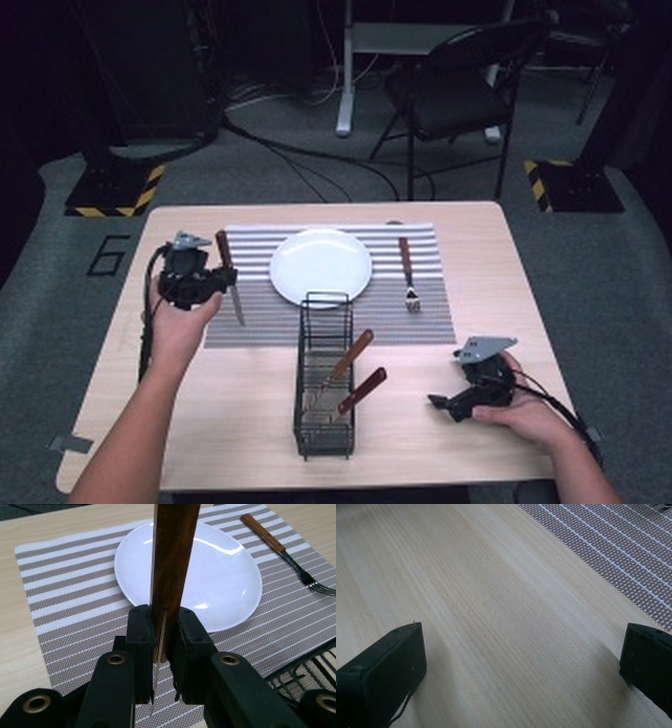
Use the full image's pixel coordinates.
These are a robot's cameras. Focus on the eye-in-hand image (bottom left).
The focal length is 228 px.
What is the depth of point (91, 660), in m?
0.25
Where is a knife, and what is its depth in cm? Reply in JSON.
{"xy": [177, 540], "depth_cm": 6.8}
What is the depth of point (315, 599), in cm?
32.2
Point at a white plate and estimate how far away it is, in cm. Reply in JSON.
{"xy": [202, 577], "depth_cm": 31.7}
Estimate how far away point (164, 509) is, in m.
0.06
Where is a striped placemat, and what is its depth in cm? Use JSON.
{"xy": [71, 593], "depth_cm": 28.9}
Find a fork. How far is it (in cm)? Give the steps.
Position in the image: (285, 556)
Edge pixels: (241, 520), (333, 595)
Apparent size = sqrt((333 - 241)^2 + (595 - 520)^2) = 119 px
True size: about 18.8 cm
Distance = focal length * true size / apparent size = 228 * 18.8 / 119 = 36.0 cm
